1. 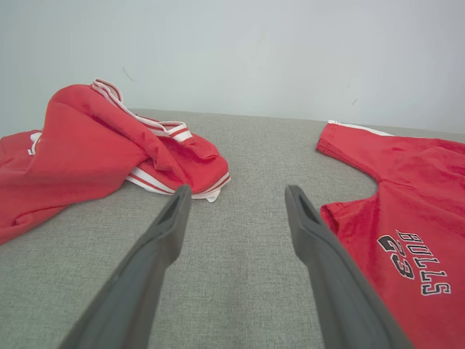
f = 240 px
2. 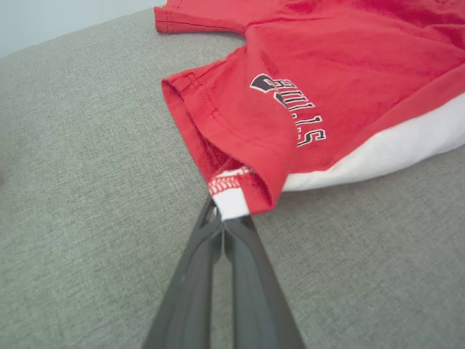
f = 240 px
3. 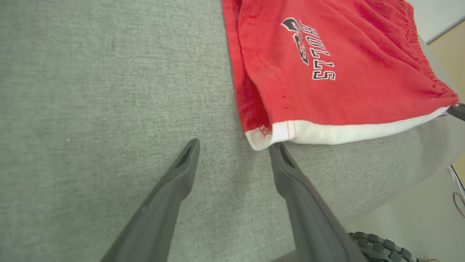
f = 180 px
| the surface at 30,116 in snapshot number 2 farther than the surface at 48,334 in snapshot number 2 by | 64 millimeters |
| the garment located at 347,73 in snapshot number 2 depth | 179 millimeters |
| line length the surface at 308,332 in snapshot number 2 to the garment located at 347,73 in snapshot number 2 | 171 millimeters |
